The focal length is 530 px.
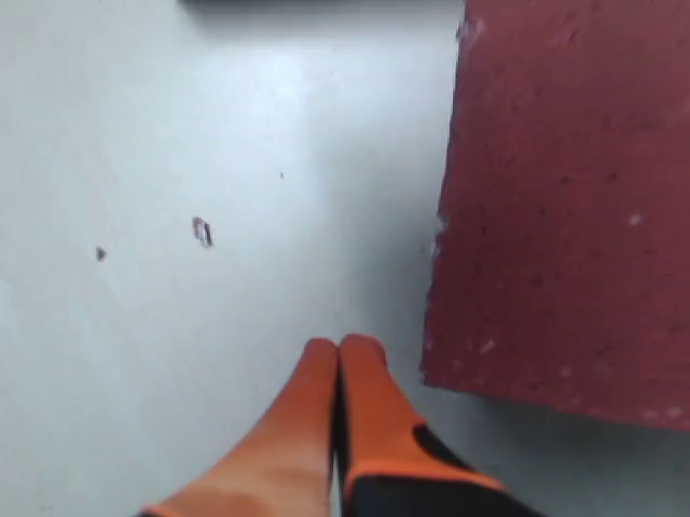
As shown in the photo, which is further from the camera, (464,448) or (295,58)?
(295,58)

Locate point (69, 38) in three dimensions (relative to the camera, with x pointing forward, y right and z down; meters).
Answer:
(0.288, -0.147, -0.107)

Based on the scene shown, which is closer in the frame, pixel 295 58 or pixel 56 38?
pixel 295 58

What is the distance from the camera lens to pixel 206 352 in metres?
0.225

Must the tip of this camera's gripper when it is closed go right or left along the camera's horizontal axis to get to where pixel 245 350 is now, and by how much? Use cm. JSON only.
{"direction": "left", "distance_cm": 4.0}

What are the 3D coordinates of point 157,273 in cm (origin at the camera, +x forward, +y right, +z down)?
(24.0, -8.4, 1.6)

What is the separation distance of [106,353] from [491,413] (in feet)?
0.546

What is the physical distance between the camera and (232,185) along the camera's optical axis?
0.238m

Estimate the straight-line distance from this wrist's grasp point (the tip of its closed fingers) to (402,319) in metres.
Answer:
0.086

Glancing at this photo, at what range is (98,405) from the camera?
9.27 inches

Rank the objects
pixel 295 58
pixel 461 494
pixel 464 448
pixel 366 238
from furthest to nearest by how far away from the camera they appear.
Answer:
pixel 295 58 > pixel 366 238 > pixel 464 448 > pixel 461 494

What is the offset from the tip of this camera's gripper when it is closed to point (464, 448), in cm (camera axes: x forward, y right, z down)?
(6.7, 4.3, 4.2)

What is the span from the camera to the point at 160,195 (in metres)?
0.248

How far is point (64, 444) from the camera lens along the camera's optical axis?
0.237 meters

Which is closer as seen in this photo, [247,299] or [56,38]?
[247,299]

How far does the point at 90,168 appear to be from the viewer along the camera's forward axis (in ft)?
0.867

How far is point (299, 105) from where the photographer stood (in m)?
0.236

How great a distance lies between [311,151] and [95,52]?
0.456 feet

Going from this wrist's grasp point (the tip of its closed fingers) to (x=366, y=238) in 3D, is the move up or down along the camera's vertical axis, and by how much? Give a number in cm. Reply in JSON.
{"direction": "up", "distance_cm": 3.1}

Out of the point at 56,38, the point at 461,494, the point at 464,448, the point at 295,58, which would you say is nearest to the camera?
the point at 461,494

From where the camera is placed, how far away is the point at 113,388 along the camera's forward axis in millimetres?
235

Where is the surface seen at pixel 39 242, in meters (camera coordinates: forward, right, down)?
(0.265, -0.150, 0.003)

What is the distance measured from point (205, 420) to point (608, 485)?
14.9 centimetres

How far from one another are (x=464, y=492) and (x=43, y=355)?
244 mm

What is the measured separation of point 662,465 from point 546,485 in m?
0.036

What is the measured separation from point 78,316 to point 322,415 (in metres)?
0.204

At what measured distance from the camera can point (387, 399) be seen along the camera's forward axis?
0.089m
